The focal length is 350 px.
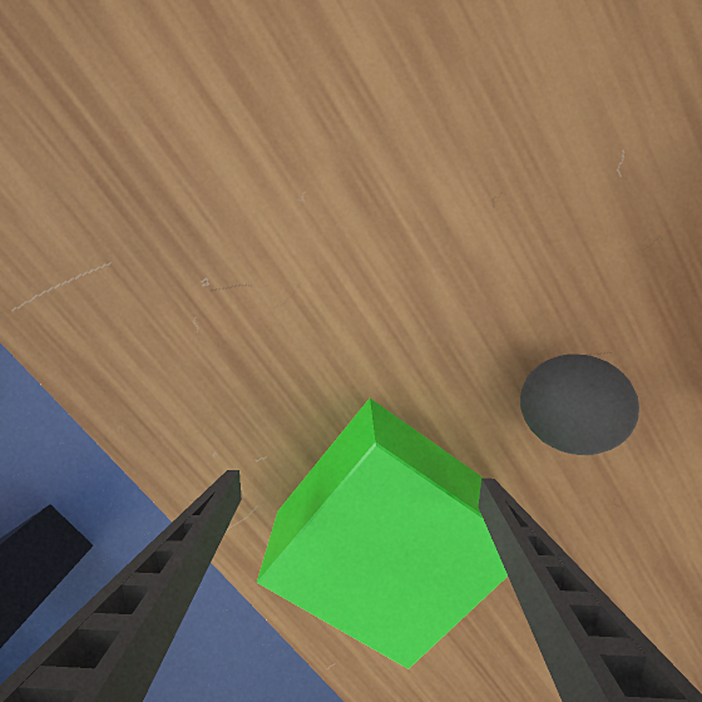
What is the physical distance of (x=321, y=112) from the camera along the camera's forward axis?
133 millimetres

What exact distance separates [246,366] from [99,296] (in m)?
0.068

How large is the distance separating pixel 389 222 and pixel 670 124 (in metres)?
0.111

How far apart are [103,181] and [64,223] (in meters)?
0.025

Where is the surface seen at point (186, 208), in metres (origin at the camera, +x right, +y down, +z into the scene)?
(-0.067, -0.057, 0.142)

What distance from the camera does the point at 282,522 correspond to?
0.158 m

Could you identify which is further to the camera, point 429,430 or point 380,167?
point 429,430

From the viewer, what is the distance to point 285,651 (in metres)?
1.207

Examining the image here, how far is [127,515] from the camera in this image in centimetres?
107.0

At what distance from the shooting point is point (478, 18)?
0.125 metres

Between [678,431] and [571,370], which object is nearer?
[571,370]

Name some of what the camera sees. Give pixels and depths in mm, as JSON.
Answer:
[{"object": "ball", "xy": [579, 404], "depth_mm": 123}, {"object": "box", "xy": [384, 539], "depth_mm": 131}]

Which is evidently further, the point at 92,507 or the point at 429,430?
the point at 92,507

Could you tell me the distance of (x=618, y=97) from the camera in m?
0.131

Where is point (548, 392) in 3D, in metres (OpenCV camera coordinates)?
(0.074, 0.016, 0.131)

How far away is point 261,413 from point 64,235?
0.110m

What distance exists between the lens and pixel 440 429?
0.166 meters

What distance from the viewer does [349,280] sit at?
148 mm
